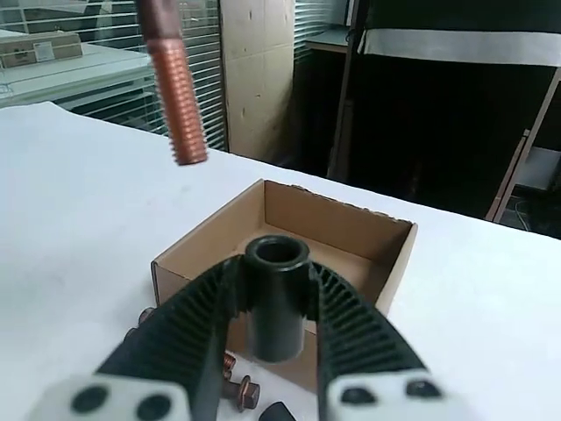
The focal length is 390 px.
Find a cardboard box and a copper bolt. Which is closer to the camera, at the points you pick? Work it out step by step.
Cardboard box: at (365, 245), depth ≈ 36.1 cm
Copper bolt: at (244, 392), depth ≈ 23.3 cm
Comparison: 23.3 < 36.1
Closer to the camera: copper bolt
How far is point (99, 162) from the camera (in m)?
0.515
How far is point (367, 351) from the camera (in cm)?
8.8
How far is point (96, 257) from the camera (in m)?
0.352
